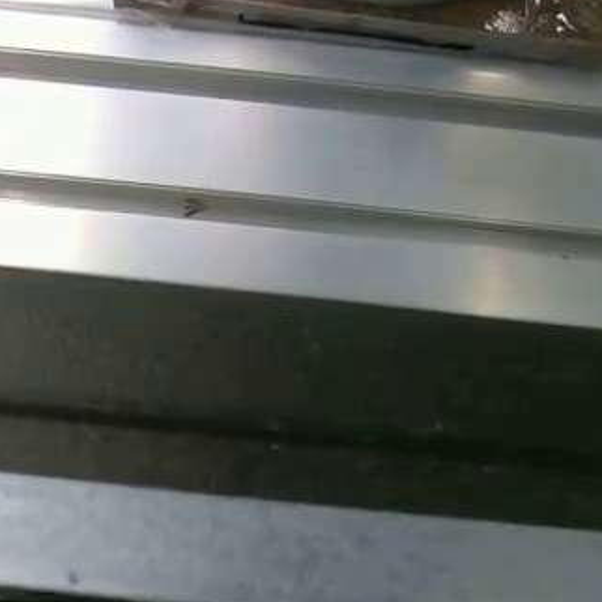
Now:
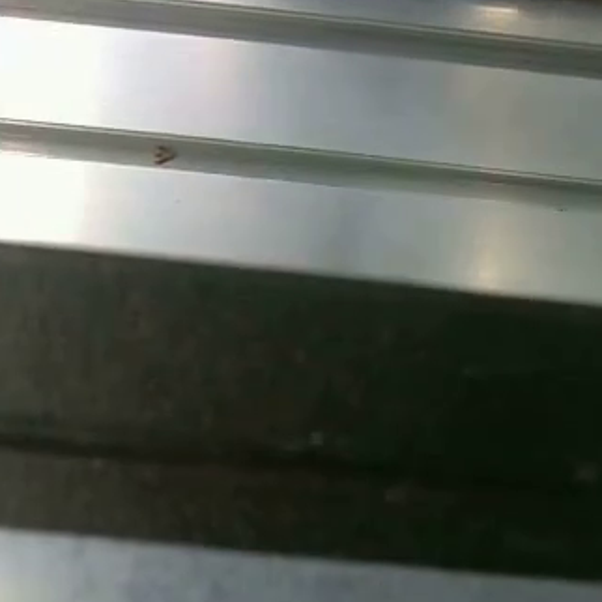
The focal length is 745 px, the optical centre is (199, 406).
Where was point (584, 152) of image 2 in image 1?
[583, 204]
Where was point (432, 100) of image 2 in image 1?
[442, 157]
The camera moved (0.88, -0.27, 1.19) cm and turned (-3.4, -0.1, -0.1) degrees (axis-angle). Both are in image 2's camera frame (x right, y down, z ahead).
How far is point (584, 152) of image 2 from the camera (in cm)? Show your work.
Match in image 1: (583, 204)
Lens distortion: small
Without the rotation = (583, 204) rotated by (3.4, 0.1, 0.1) degrees = (592, 156)
Parallax in x = 592 − 584 = 8 px, too small to triangulate
Estimated depth ≈ 21.0 cm
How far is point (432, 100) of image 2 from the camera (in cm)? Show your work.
Match in image 1: (442, 157)
Lens distortion: small
Without the rotation = (442, 157) rotated by (3.4, 0.1, 0.1) degrees = (449, 107)
Parallax in x = 449 − 432 = 17 px
Pixels from centre = 449 − 199 = 250 px
Depth = (focal length × move right − pixels from centre × move ahead) / parallax = (745 × 0.88 − 250 × 1.19) / 17 = (655.6 − 297.5) / 17 = 358.1 / 17 = 21.1 cm
